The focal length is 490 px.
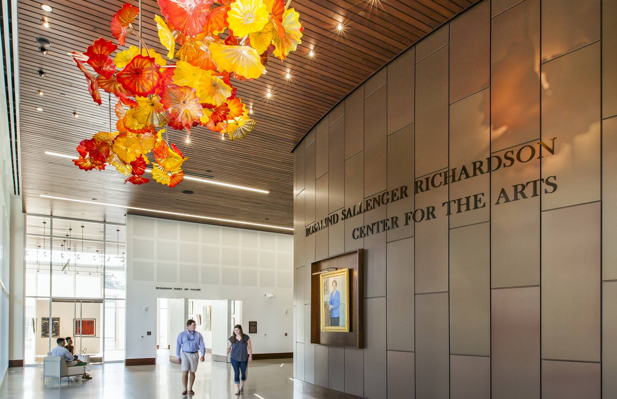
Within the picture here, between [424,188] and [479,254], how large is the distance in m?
1.39

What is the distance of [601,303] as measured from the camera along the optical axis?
430 centimetres

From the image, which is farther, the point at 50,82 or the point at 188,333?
the point at 188,333

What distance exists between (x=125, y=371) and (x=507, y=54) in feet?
49.6

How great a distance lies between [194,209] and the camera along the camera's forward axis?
18.0 m

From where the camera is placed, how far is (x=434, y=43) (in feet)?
22.1

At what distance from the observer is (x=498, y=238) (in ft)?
17.7

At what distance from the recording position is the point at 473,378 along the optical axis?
5.52 meters

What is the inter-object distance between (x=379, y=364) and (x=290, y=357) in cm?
1553

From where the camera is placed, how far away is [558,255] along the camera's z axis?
15.5ft

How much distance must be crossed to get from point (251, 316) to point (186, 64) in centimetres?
1944

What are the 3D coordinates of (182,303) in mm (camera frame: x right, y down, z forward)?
(-5325, 4388, 20609)

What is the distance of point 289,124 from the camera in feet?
33.9

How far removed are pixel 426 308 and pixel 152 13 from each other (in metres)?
5.28

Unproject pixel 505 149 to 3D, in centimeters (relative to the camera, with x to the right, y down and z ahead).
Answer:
(220, -56, 543)

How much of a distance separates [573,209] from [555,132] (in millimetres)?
805

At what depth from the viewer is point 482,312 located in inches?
216

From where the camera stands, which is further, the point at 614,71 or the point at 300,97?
the point at 300,97

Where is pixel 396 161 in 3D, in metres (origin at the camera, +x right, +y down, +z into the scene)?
(1.34, -0.57, 7.36)

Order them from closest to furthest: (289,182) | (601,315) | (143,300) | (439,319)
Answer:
(601,315) < (439,319) < (289,182) < (143,300)

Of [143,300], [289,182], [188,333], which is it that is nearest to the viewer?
[188,333]

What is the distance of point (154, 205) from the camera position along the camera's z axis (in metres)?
17.3

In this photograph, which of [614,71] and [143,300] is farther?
[143,300]
